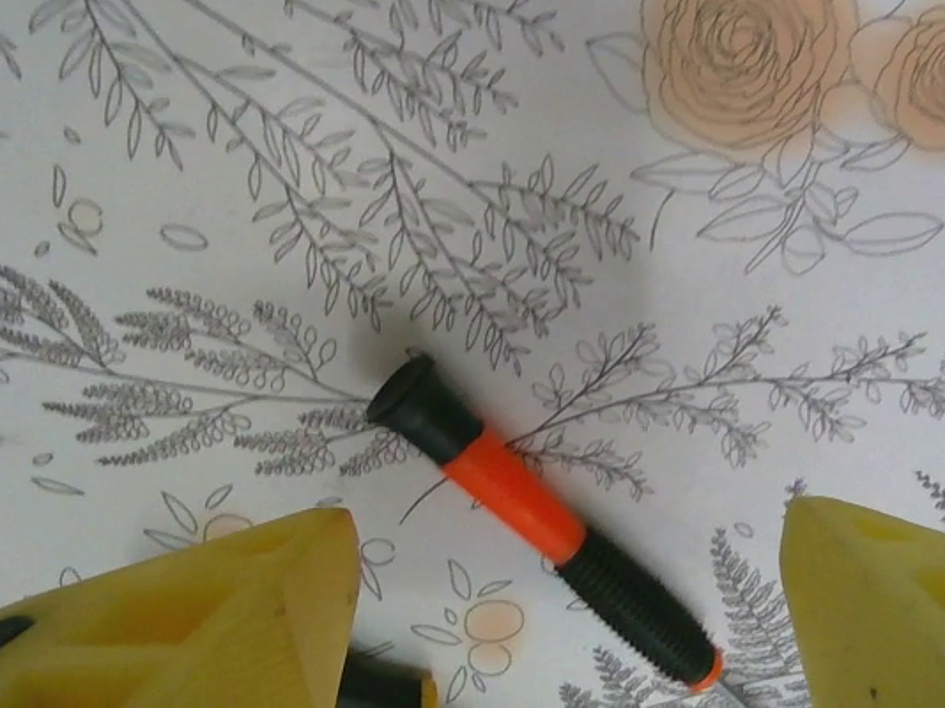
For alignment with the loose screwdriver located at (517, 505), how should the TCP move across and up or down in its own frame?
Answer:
1.0 cm left, 2.7 cm down
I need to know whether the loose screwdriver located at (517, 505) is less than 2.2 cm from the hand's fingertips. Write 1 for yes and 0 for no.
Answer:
0
